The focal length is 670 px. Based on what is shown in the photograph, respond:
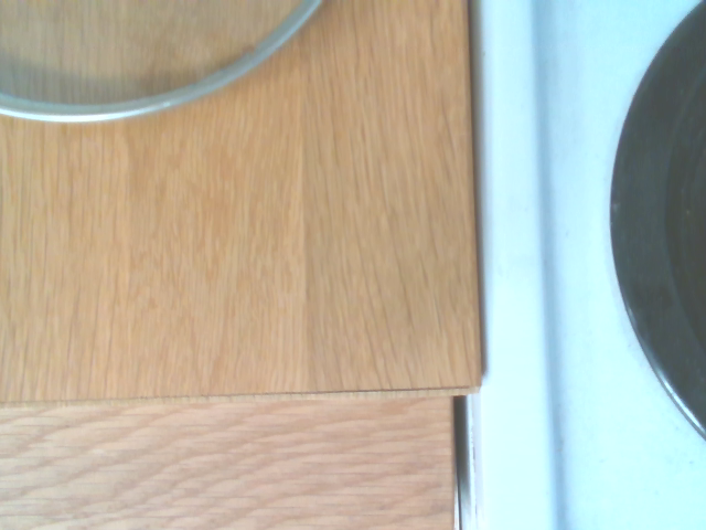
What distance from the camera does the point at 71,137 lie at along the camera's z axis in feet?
0.672

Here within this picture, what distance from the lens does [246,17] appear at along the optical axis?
204 mm

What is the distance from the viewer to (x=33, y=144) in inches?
8.08

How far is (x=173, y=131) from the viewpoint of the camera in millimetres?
204

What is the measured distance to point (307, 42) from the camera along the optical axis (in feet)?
0.668

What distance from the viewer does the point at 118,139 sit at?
204 mm

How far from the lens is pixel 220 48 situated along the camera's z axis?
204 mm

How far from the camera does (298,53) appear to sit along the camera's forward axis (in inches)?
8.02

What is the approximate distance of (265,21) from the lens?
0.669 ft
